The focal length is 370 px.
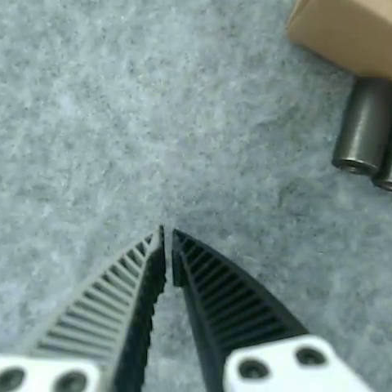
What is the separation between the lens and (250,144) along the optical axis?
14.9 centimetres

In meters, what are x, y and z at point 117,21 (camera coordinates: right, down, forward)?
(-0.031, -0.069, 0.148)

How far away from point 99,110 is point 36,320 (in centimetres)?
8.3

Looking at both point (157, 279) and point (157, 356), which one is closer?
point (157, 279)

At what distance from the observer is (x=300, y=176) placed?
150mm

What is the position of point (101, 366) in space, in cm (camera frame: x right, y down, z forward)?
(-1.9, 3.5, 7.6)

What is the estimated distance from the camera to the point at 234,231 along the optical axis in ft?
0.480

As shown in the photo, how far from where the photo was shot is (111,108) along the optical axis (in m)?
0.146

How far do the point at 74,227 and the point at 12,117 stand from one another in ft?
0.159

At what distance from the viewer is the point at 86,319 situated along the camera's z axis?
9.0 cm

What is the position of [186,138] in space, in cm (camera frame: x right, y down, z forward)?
(-0.4, -2.3, 14.7)

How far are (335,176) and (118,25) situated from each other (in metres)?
0.106

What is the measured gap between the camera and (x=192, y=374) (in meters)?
0.142

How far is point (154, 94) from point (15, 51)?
5.5 centimetres

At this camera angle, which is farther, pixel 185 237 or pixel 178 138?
pixel 178 138

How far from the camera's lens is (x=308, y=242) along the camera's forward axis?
0.148 meters

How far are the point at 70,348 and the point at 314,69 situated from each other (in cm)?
13.6

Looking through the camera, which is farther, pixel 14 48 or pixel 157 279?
pixel 14 48

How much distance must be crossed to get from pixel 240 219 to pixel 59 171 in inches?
2.85

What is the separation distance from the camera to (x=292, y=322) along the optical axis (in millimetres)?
87

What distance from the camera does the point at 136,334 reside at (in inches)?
3.55
